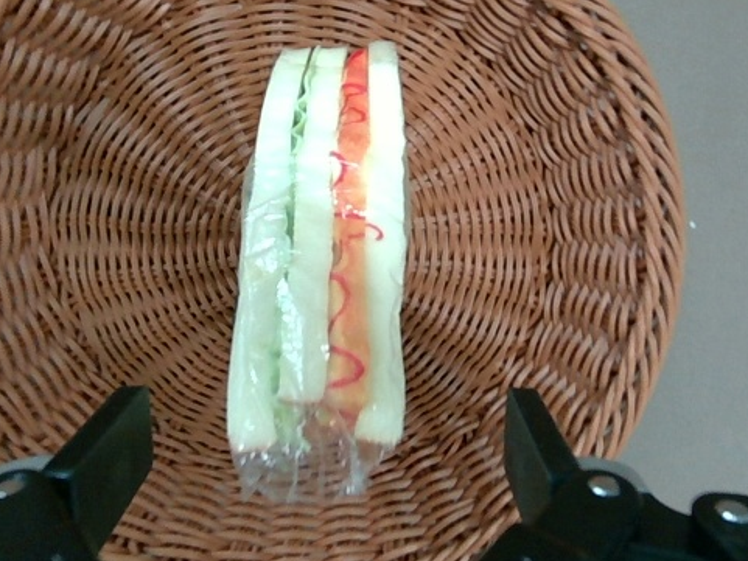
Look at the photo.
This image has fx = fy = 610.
Input: Is a sandwich visible? (yes/no)
Output: Yes
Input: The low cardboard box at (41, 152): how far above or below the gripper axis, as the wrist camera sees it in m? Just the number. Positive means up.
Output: Can't see any low cardboard box
Input: Say whether the basket at (48, 182) is left of the gripper. (yes/no)
Output: Yes
